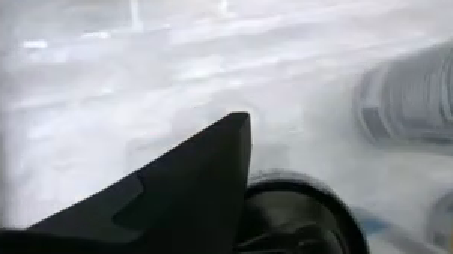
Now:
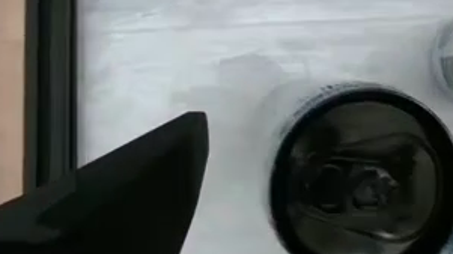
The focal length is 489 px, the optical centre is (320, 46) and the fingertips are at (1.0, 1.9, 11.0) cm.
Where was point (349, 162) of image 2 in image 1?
out of view
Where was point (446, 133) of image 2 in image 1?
[347, 212]
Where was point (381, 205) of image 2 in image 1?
out of view
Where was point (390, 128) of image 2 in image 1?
[292, 216]
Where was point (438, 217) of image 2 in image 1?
out of view
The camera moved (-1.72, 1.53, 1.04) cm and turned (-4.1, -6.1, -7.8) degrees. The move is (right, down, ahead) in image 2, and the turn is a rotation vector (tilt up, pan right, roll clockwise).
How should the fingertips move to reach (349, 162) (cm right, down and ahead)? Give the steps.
In image 1: out of view, so can't triangulate
Depth: about 13.1 cm
Right of the camera = (x - centre x) * depth / focal length = (349 - 320) * 13.1 / 489 = 0.8 cm
Down from the camera = (y - centre y) * depth / focal length = (162 - 46) * 13.1 / 489 = 3.1 cm
Offset = (right, down, depth) - fingertips = (0.8, 3.1, 13.1) - (1.0, 1.9, 11.0) = (-0.2, 1.2, 2.1) cm
Between the fingers? no
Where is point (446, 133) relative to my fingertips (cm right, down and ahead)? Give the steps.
In image 1: (347, 212)
Lens distortion: small
With the camera's turn undone = (347, 212) rotated by (4.1, 6.1, 7.8) degrees = (378, 181)
Disparity in x = 378 - 446 = -68 px
Pixels from centre = 378 - 320 = 58 px
Depth = (focal length * move right - pixels from centre * move ahead) / disparity = (489 * (-1.72) - 58 * 1.04) / (-68) = (-841.08 - 60.32) / (-68) = -901.4 / (-68) = 13.3 cm
Right of the camera = (x - centre x) * depth / focal length = (446 - 320) * 13.3 / 489 = 3.4 cm
Down from the camera = (y - centre y) * depth / focal length = (133 - 46) * 13.3 / 489 = 2.4 cm
Offset = (right, down, depth) - fingertips = (3.4, 2.4, 13.3) - (1.0, 1.9, 11.0) = (2.4, 0.5, 2.3) cm
Between the fingers? no
